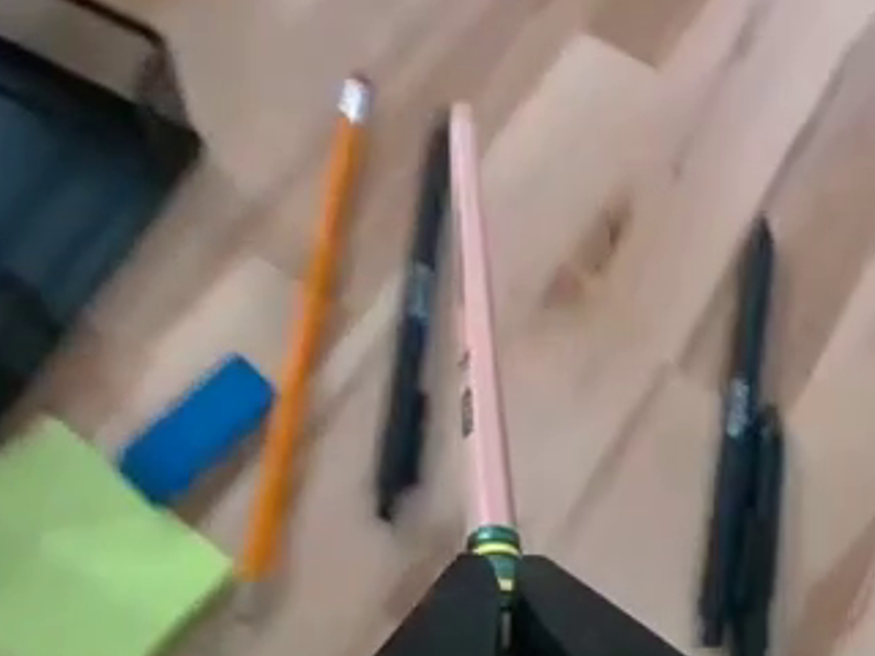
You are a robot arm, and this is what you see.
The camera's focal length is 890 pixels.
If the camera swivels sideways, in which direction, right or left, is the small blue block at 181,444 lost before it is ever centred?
Right
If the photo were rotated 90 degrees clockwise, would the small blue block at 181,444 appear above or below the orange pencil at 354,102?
Above
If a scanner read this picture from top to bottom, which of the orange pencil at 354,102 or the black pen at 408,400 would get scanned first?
The orange pencil
